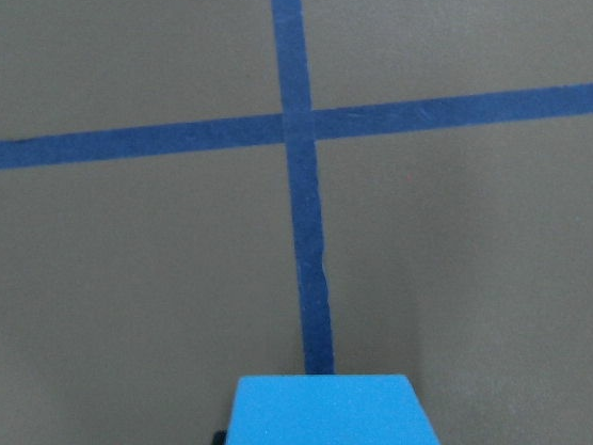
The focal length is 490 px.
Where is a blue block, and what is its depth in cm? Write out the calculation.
Pixel: (287, 410)
Edge pixels: (234, 409), (421, 409)
Span in the image = 421 − 234 = 187 px
Real span ≈ 4.9 cm
Depth = focal length × real span ÷ span in the image = 490 × 4.9 ÷ 187 = 12.8 cm
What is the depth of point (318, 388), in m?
0.138
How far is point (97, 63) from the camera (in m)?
0.169
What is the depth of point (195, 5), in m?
0.167
